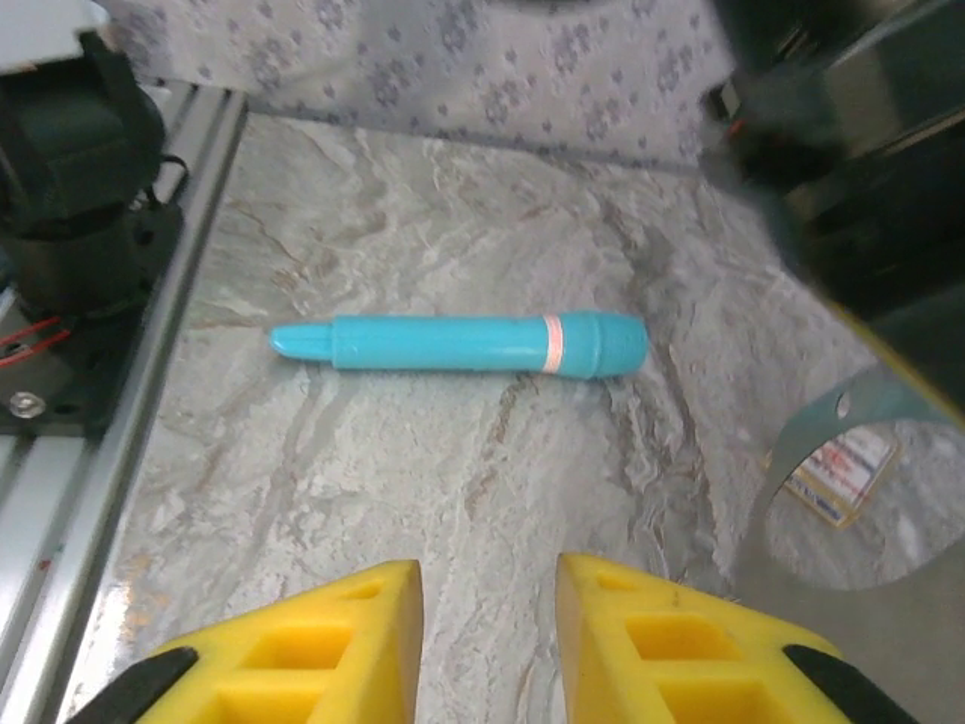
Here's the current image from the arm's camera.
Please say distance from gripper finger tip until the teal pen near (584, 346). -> Approximately 28.8 centimeters.
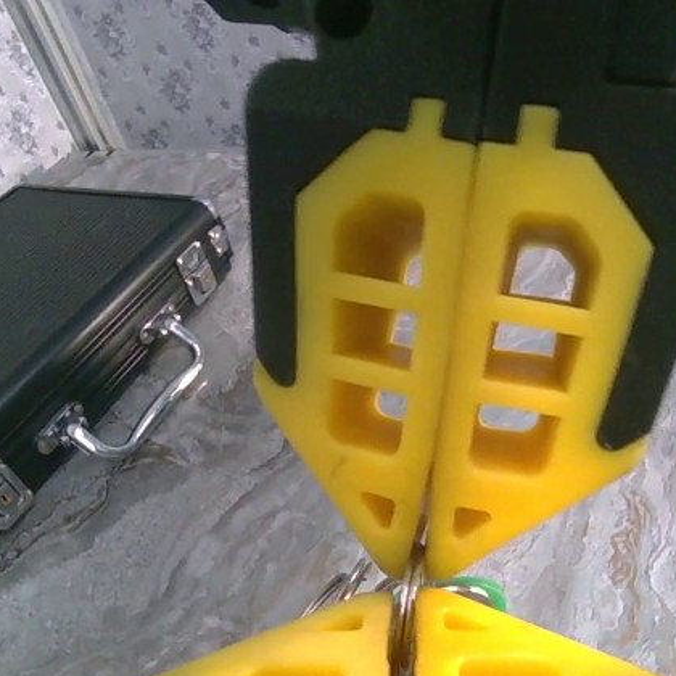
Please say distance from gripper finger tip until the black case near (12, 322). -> Approximately 37.4 centimeters.
